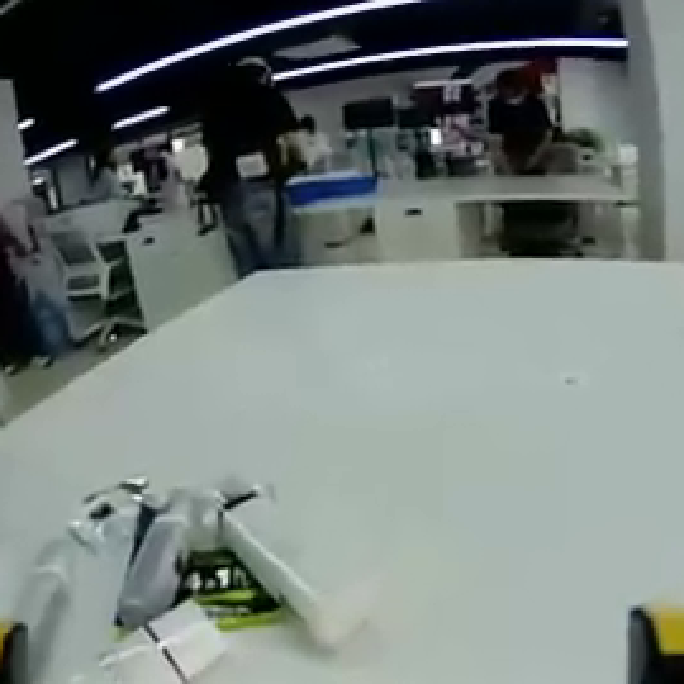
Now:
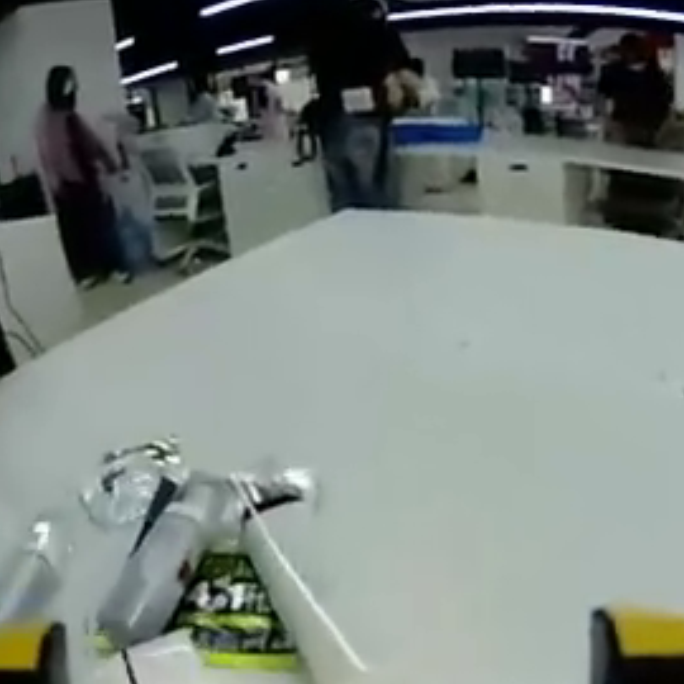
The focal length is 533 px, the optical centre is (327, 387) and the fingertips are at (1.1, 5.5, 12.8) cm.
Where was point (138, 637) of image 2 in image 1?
[152, 613]
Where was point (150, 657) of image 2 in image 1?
[170, 622]
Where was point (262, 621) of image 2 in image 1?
[247, 595]
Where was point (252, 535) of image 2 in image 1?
[229, 531]
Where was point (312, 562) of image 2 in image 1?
[282, 543]
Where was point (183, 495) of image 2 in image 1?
[167, 509]
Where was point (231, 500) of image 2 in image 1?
[208, 510]
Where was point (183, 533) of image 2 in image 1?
[174, 535]
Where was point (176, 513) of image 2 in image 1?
[163, 521]
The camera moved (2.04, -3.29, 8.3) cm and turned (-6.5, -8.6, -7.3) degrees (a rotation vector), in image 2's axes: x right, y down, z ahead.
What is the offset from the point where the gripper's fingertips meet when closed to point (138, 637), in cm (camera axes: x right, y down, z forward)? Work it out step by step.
In image 1: (152, 613)
Lens distortion: significant, but it mostly cancels in the depth
With the camera's turn undone = (152, 613) rotated by (6.5, 8.6, 7.3) degrees = (220, 521)
Disparity in y = 521 - 637 = -116 px
Pixels from centre = 521 - 387 = 134 px
Depth = (focal length × move down - pixels from centre × move ahead) / disparity = (533 × (-3.29) - 134 × 8.3) / (-116) = (-1753.57 - 1112.2) / (-116) = -2865.77 / (-116) = 24.7 cm
Right of the camera ≈ -10.1 cm
Down from the camera ≈ 13.2 cm
Offset = (right, down, depth) - fingertips = (-10.1, 13.2, 24.7) - (1.1, 5.5, 12.8) = (-11.2, 7.7, 11.9) cm
If I closed now, would that point be between the fingertips? no
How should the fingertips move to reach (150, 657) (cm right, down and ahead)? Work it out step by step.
In image 1: (170, 622)
Lens distortion: too large to triangulate
Depth ≈ 21.5 cm
Right of the camera ≈ -8.2 cm
Down from the camera ≈ 12.6 cm
Offset = (right, down, depth) - fingertips = (-8.2, 12.6, 21.5) - (1.1, 5.5, 12.8) = (-9.3, 7.1, 8.7) cm
If I closed now, would that point be between the fingertips? no
